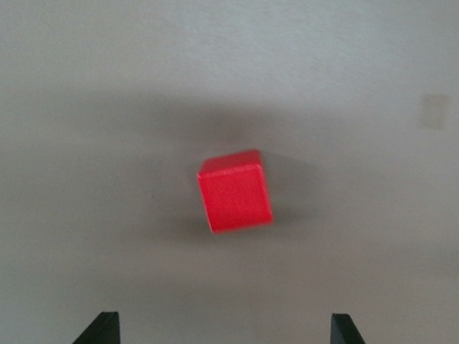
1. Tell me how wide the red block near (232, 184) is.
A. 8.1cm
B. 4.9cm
B
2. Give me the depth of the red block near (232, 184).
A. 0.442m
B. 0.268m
B
